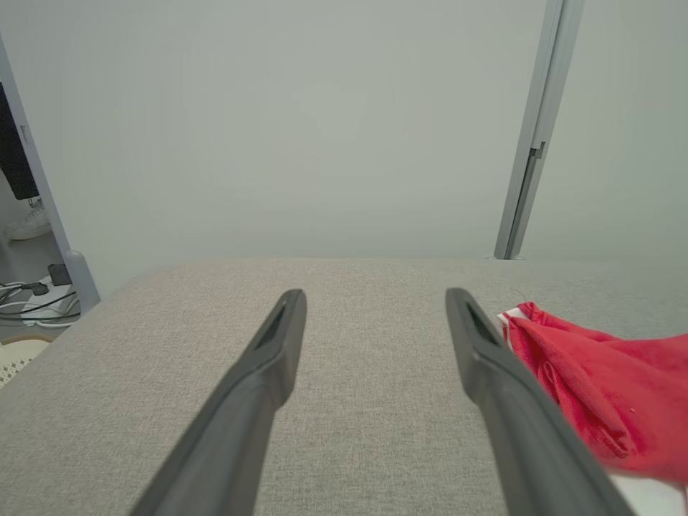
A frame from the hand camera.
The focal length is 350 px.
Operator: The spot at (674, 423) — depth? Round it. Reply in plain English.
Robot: The spot at (674, 423) is at a depth of 19 cm.
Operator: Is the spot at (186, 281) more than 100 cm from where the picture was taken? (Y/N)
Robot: N
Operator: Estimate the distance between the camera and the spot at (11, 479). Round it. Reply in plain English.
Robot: The camera is separated from the spot at (11, 479) by 23 cm.
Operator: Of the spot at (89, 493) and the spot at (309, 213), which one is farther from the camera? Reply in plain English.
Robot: Looking at the spot at (309, 213) and the spot at (89, 493), the one further back is the spot at (309, 213).
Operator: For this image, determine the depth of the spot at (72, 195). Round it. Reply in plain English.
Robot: The spot at (72, 195) has a depth from the camera of 80 cm.
